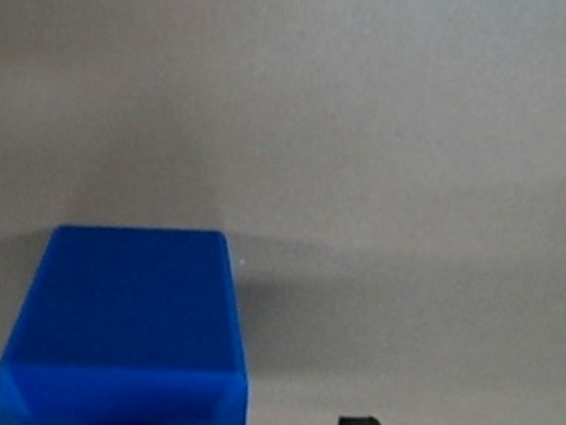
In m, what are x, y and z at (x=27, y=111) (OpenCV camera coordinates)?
(-0.065, -0.025, 0.188)

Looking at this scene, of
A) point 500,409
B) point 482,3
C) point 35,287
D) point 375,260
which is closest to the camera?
point 35,287

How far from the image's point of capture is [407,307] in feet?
0.723

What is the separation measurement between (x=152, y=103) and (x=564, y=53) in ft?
0.338

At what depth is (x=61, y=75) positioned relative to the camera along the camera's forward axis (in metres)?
0.187

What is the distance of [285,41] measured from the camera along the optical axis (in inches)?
7.52

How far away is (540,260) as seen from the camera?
0.723 feet

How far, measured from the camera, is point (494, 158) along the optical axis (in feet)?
0.684

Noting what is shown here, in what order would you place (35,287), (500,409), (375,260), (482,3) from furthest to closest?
(500,409) > (375,260) > (482,3) > (35,287)

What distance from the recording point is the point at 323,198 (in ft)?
0.678

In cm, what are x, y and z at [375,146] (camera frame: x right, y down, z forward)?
(2.3, -1.7, 20.3)

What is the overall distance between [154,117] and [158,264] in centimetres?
3.8

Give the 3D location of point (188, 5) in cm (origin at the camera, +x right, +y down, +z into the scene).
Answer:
(-2.3, -5.1, 18.5)

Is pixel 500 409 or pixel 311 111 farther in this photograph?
pixel 500 409

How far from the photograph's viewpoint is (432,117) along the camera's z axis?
7.98 inches

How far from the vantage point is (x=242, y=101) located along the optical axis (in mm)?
195

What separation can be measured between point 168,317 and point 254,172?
0.054 m

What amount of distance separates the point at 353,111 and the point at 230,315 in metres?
0.064

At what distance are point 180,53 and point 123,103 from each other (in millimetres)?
19

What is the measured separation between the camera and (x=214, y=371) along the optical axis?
0.146 m

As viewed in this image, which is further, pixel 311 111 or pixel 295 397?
pixel 295 397

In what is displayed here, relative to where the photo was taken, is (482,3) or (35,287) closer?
(35,287)

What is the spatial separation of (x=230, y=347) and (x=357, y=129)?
0.239 feet
